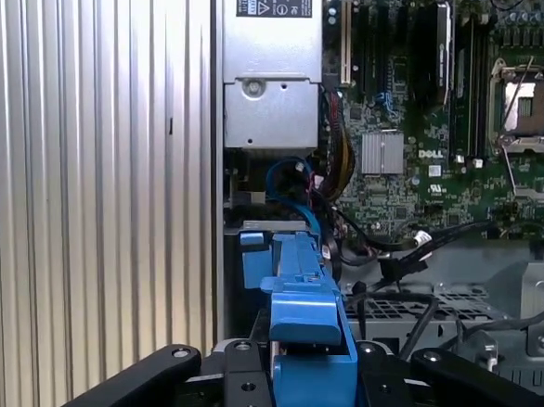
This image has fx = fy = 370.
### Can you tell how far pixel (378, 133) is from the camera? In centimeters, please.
~38.5 cm

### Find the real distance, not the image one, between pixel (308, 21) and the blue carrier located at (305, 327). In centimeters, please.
~20.9 cm

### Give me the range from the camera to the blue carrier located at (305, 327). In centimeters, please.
~10.4 cm

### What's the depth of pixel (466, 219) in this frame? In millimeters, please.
~398 mm

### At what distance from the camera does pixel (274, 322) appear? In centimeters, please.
~10.5 cm

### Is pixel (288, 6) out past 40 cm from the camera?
no

